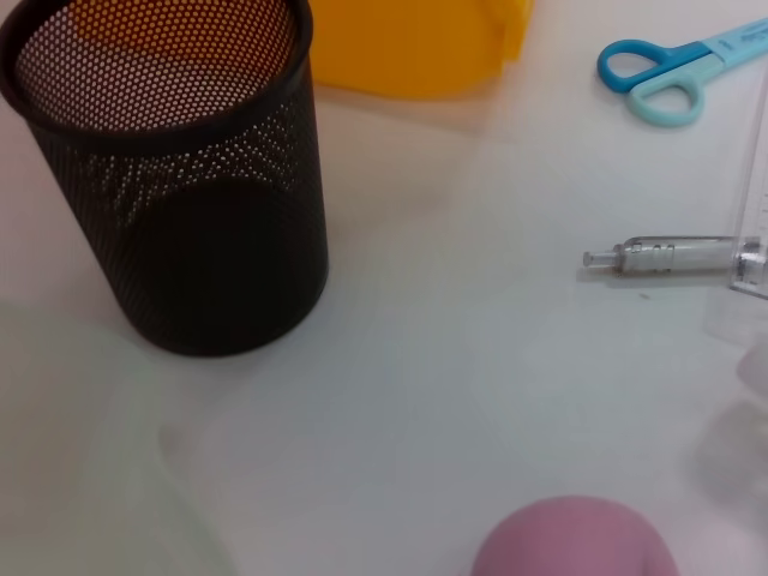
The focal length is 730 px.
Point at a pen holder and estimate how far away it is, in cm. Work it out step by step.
Pixel: (166, 111)
Edge pixels: (58, 182), (318, 164)
Size in pixels = sqrt((318 - 58)**2 + (182 - 164)**2) = 261 px
Real size ~ 7.4 cm
Distance = focal length * real size / size in pixels = 730 * 7.4 / 261 = 20.7 cm
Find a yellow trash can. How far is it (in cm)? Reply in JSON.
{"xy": [399, 48], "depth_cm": 30.3}
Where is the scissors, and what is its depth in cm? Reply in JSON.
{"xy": [687, 66], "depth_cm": 33.0}
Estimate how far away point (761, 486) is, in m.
0.226
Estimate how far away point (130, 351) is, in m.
0.256
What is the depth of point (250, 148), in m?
0.190
